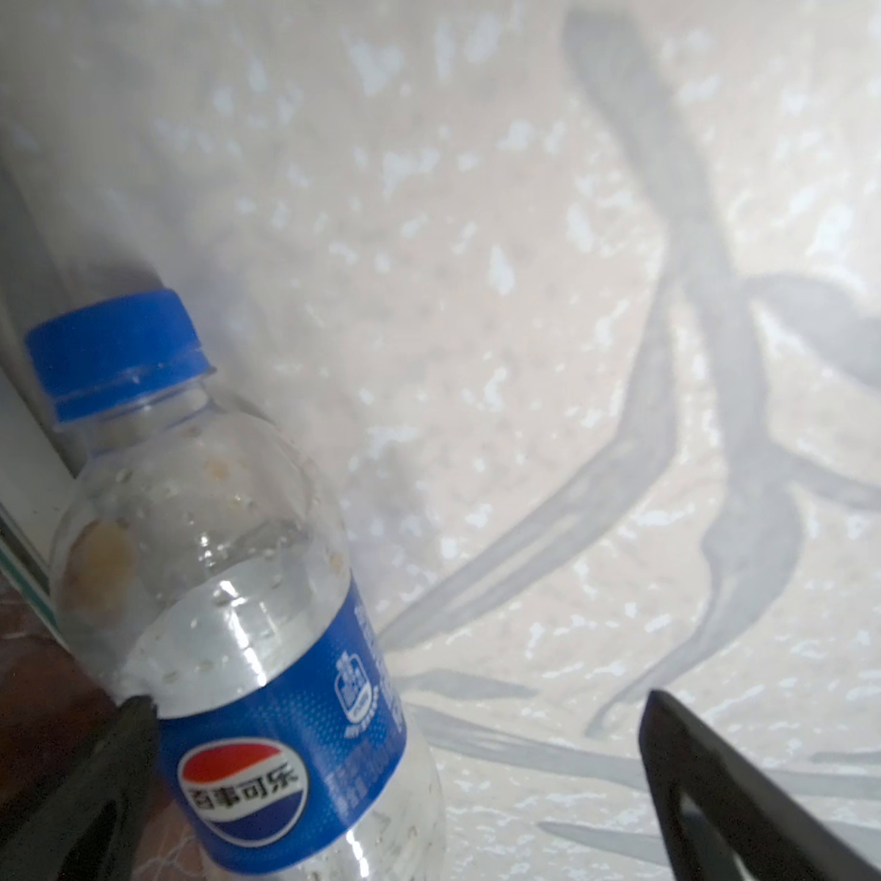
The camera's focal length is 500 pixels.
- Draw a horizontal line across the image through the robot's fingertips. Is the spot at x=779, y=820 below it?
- Yes.
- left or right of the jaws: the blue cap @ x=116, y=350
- left
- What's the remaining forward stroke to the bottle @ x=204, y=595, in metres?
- About 0.011 metres along the axis.
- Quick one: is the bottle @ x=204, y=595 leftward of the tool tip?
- yes
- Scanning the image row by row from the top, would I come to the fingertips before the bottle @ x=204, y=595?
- No.
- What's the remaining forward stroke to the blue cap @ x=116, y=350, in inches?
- 1.1 inches ahead.
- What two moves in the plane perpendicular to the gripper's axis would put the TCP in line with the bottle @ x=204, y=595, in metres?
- It's 0.036 metres left and 0.020 metres up.
